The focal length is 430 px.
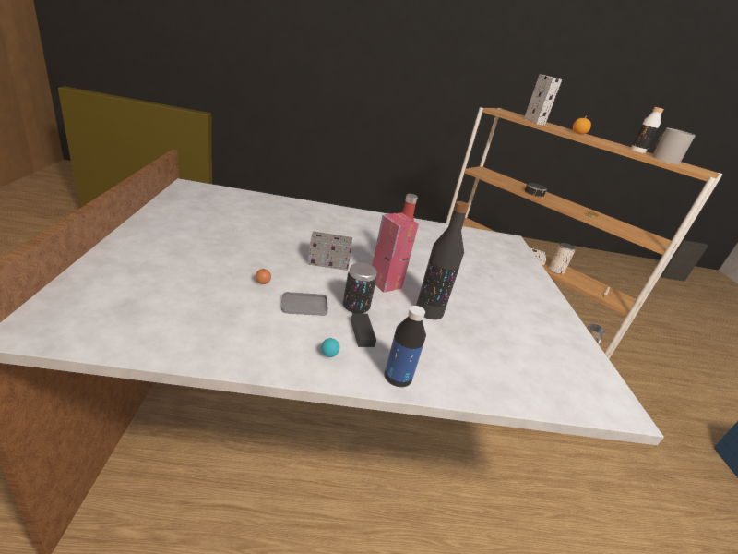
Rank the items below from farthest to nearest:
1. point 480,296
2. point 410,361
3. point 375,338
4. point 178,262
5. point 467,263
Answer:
point 467,263 → point 480,296 → point 178,262 → point 375,338 → point 410,361

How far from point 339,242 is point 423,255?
33.1 centimetres

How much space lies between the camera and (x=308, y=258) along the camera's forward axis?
1198 millimetres

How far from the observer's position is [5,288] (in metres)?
0.817

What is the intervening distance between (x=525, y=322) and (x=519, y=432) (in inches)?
32.61

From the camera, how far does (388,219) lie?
1079 mm

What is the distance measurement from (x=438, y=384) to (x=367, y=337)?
0.596ft

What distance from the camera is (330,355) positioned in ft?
2.889

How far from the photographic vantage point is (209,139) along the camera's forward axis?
95.35 inches

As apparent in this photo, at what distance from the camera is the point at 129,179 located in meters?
1.241

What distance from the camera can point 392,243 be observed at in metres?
1.082

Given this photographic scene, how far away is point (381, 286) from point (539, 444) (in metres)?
1.088

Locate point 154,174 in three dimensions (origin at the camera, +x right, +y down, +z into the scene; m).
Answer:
(-0.694, -0.330, 1.377)

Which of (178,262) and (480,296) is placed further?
(480,296)

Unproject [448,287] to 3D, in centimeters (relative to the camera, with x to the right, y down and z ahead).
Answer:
(19.5, 2.6, 104.0)

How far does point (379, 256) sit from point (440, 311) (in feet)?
0.714

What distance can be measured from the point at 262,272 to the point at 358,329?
291mm

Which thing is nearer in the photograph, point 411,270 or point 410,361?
point 410,361

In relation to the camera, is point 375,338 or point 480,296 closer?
point 375,338

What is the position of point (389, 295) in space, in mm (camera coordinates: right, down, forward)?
(56, 51, 1144)

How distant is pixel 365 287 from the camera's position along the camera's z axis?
39.50 inches

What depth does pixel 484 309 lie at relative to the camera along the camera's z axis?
46.04 inches

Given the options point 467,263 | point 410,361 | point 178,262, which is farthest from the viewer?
point 467,263
